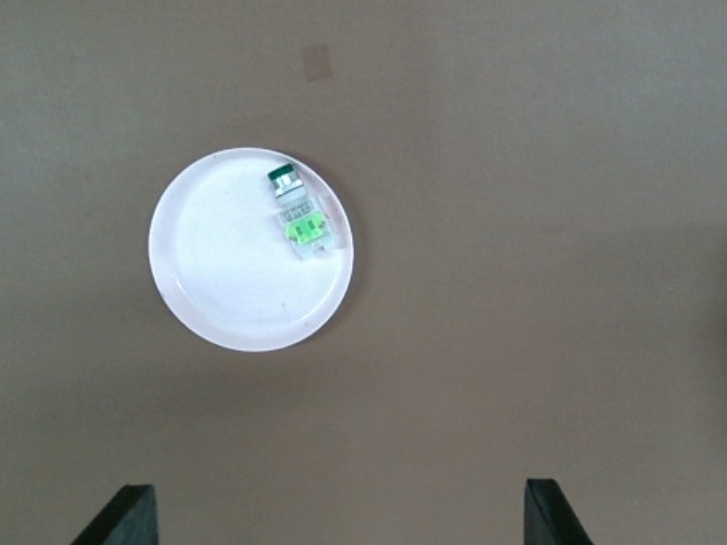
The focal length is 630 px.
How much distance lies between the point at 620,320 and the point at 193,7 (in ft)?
1.562

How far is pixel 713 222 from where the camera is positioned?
21.58 inches

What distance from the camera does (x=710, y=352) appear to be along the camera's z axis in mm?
569

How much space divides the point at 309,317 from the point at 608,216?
11.29 inches

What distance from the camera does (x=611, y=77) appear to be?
0.532 meters

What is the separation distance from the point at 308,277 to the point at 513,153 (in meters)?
0.217

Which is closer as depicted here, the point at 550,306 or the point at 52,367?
the point at 550,306

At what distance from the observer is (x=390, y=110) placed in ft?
1.801

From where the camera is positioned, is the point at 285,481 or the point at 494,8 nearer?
the point at 494,8

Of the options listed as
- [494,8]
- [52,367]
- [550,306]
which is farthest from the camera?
[52,367]

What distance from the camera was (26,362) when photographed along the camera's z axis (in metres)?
0.611

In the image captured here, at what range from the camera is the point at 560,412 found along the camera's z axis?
0.587 m

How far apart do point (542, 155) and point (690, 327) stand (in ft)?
0.696

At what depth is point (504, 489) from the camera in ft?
1.982

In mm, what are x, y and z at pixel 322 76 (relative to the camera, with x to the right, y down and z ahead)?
(-36, -173, 547)

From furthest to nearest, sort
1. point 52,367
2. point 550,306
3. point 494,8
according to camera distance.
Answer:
1. point 52,367
2. point 550,306
3. point 494,8

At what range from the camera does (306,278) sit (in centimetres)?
57.7

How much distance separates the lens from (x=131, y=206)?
0.578 metres

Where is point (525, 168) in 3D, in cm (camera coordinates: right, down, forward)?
(14.5, -9.4, 55.0)

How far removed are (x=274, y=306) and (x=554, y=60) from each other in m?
0.334

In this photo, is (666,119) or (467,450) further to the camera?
(467,450)

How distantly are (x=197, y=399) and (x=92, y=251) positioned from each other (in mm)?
170

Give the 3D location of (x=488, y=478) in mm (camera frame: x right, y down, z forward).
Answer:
(121, 199, 603)
